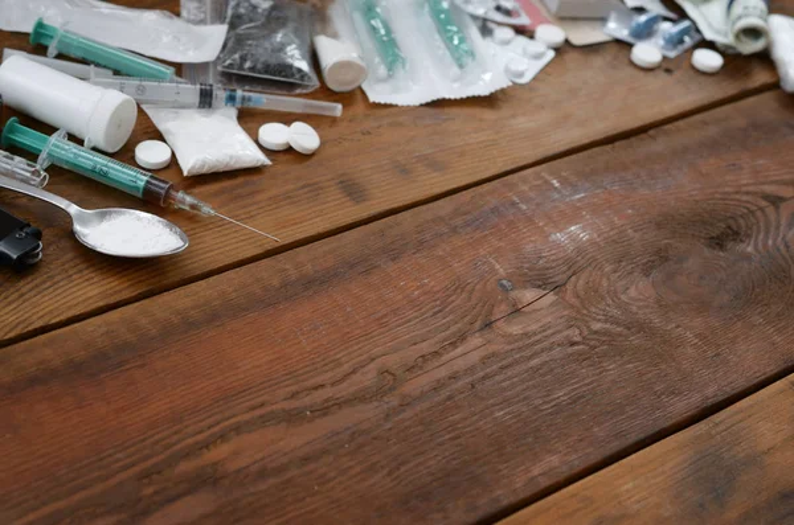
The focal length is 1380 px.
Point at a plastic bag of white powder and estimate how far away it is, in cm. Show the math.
Location: (207, 139)
Edges: (143, 109), (269, 163)
Span in the image = √((269 - 143)² + (163 - 109)²) = 137 px
True span ≈ 6.1 cm
Distance from the camera = focal length × true span / span in the image = 1380 × 6.1 / 137 = 61.4 cm
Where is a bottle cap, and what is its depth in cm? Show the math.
Location: (111, 122)
Edges: (99, 148), (123, 94)
Span in the image = √((123 - 99)² + (148 - 94)²) = 59 px
True span ≈ 2.6 cm
Distance from the camera = focal length × true span / span in the image = 1380 × 2.6 / 59 = 60.8 cm
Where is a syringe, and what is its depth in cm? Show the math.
Location: (211, 95)
Edges: (91, 82), (340, 109)
Span in the image = √((340 - 91)² + (109 - 82)²) = 250 px
True span ≈ 11.5 cm
Distance from the camera = focal length × true span / span in the image = 1380 × 11.5 / 250 = 63.5 cm
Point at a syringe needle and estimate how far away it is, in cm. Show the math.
Location: (248, 226)
Edges: (213, 212), (279, 241)
Span in the image = √((279 - 213)² + (241 - 212)²) = 72 px
True span ≈ 3.1 cm
Distance from the camera = focal length × true span / span in the image = 1380 × 3.1 / 72 = 59.4 cm
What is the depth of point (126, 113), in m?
0.604
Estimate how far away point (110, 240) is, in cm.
56.5
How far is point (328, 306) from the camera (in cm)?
56.2
